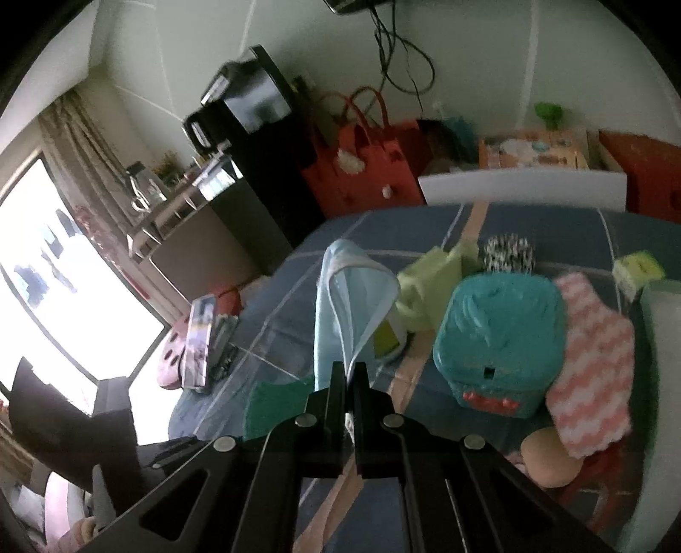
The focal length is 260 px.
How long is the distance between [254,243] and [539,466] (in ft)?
3.16

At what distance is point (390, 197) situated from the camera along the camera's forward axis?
0.52m

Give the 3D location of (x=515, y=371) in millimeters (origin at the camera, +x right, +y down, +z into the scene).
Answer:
(86, 36, 108)

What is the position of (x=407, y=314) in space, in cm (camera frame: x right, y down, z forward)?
(6.5, 1.5, 26.5)

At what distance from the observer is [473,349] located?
0.429 ft

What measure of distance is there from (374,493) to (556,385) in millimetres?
152

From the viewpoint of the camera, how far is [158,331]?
186.5cm

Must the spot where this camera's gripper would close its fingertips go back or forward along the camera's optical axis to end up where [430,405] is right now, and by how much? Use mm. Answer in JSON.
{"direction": "forward", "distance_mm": 68}

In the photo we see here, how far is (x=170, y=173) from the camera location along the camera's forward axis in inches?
55.46

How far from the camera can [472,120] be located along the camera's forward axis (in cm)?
50.4

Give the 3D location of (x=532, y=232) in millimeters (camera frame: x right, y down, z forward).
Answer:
(241, -87, 264)

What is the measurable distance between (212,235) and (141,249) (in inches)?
51.89

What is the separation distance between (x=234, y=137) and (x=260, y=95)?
0.728 feet

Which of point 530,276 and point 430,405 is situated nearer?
point 530,276

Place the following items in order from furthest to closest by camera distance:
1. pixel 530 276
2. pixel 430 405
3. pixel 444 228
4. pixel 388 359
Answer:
1. pixel 444 228
2. pixel 388 359
3. pixel 430 405
4. pixel 530 276

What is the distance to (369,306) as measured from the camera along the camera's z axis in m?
0.12

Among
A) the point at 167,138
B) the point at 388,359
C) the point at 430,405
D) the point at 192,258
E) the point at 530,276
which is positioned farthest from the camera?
the point at 167,138

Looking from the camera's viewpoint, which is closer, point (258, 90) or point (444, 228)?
point (444, 228)

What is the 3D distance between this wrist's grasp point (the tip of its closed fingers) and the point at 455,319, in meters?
0.07

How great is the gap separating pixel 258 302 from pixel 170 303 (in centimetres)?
188.7

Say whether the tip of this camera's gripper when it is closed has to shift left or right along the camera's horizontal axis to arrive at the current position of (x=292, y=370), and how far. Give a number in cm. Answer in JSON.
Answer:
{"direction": "left", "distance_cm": 6.3}

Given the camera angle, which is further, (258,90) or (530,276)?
(258,90)

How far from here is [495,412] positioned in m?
0.16

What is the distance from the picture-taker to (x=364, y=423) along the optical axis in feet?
0.26

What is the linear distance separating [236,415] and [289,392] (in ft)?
0.42

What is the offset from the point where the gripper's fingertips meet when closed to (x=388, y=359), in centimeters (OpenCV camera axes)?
(4.2, 2.2, 11.9)

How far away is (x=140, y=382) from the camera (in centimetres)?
148.8
